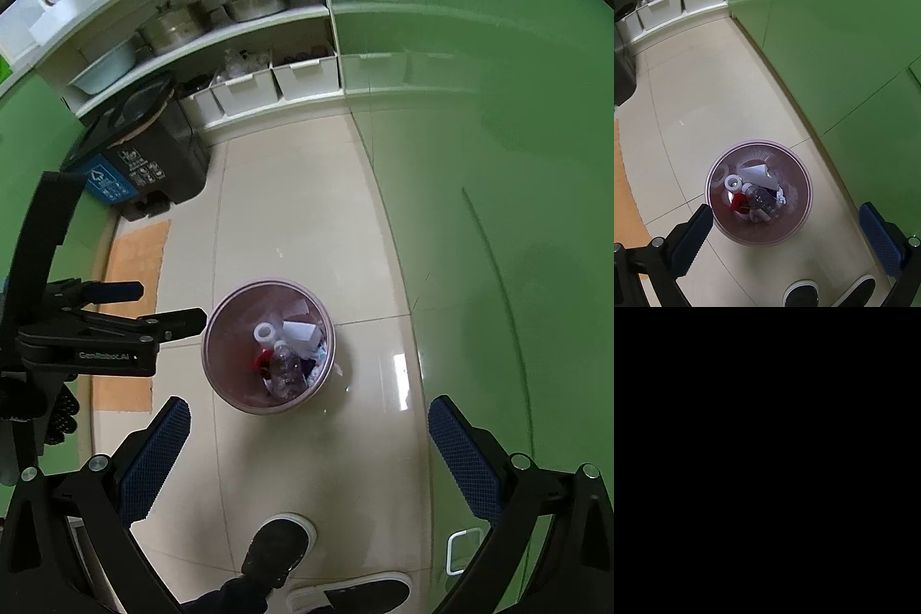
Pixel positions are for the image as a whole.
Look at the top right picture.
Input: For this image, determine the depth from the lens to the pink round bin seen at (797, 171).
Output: About 36.0 cm.
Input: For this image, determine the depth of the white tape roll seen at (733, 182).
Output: About 45.8 cm.
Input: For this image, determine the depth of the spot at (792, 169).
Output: About 37.6 cm.
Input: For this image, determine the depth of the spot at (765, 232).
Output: About 36.6 cm.
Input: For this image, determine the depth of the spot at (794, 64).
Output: About 44.8 cm.
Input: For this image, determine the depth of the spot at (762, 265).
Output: About 46.6 cm.
